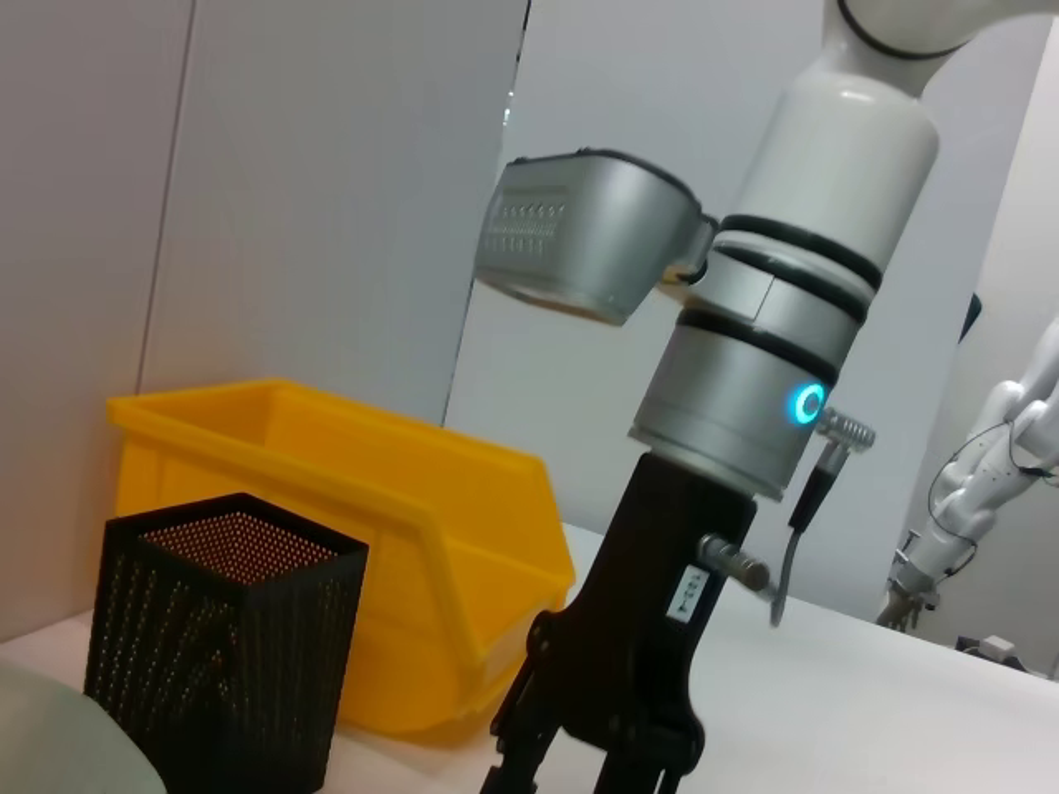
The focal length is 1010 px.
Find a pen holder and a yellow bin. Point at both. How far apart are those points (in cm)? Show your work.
Pen holder: pixel (224, 664), depth ≈ 35.9 cm
Yellow bin: pixel (364, 497), depth ≈ 45.4 cm
Offset in the image plane ≈ 6.1 cm
Depth offset = 45.4 − 35.9 = 9.5 cm
Total distance = √(offset in the image plane² + depth offset²) = √(6.1² + 9.5²) = 11.3 cm
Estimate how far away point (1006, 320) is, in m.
2.445
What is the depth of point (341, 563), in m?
0.395
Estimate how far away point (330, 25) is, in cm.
60.3
